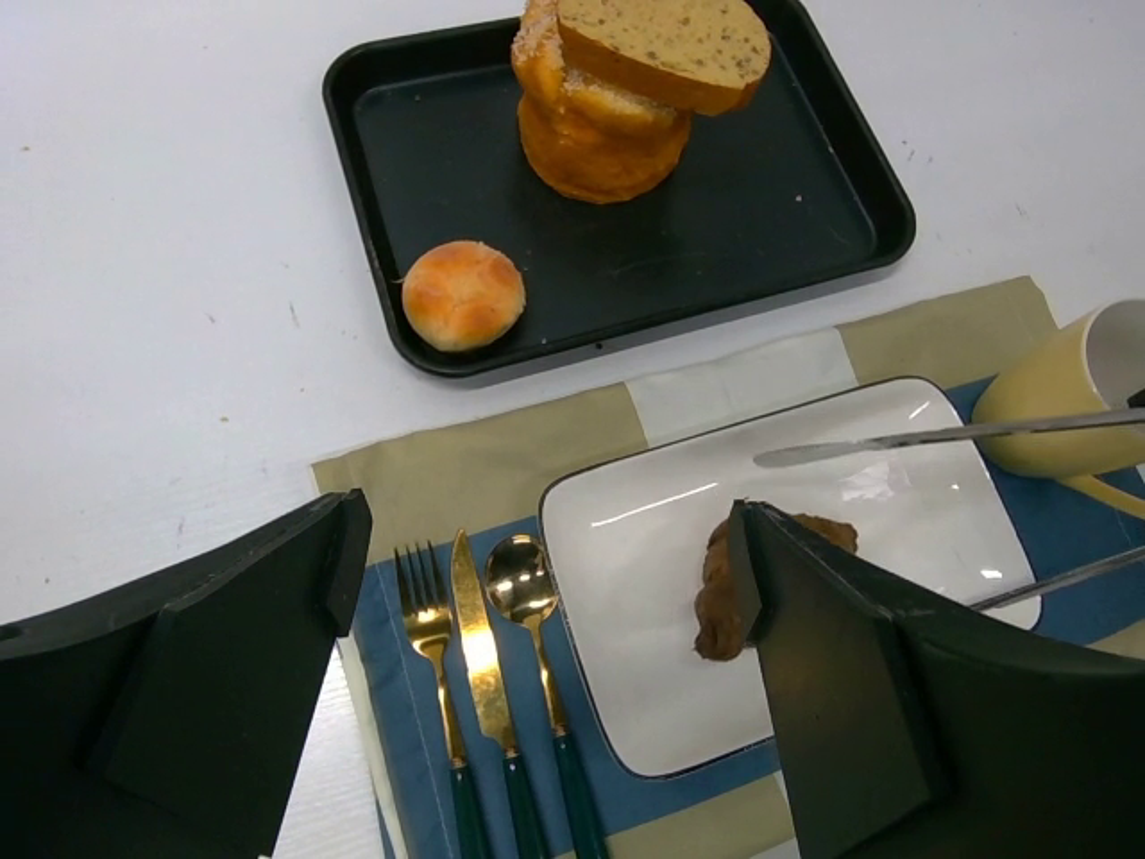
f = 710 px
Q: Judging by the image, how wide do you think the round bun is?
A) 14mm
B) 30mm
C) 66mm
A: C
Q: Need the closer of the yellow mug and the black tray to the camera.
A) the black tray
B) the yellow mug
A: B
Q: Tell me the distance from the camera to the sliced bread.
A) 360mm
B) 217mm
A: A
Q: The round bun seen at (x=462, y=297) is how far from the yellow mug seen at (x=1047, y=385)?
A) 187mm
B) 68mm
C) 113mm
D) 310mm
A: D
